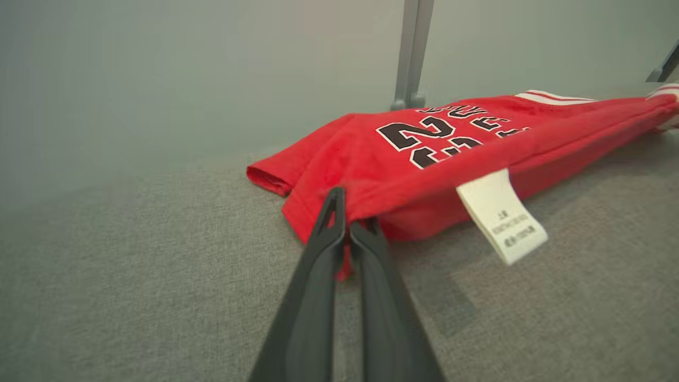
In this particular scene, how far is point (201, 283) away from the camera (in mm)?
152

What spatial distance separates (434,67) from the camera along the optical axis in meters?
0.58

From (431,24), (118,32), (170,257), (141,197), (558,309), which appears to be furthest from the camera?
(431,24)

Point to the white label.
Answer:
(501, 215)

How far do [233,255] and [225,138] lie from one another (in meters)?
0.43

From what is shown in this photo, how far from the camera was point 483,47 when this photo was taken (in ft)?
1.91

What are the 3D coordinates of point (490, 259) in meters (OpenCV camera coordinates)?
(0.092, 0.047, 0.155)

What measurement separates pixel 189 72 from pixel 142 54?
0.07m

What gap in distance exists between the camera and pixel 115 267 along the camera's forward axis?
16.3 centimetres

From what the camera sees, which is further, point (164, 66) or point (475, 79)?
point (475, 79)

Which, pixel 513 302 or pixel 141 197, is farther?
pixel 141 197

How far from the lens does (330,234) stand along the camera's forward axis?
0.259 ft

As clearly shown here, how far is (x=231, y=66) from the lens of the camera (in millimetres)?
458

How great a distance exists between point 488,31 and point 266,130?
0.54 m

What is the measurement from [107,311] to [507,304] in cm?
22.3

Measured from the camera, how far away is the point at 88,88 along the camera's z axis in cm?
41.6

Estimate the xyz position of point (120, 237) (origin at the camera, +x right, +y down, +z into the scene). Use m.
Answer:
(-0.158, 0.040, 0.182)

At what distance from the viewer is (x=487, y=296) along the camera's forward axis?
13.9cm
